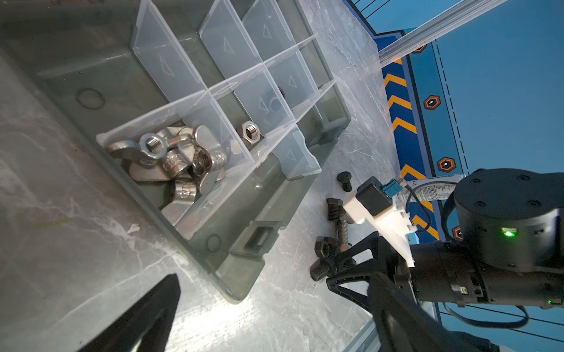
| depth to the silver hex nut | 22 centimeters |
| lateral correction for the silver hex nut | Left |
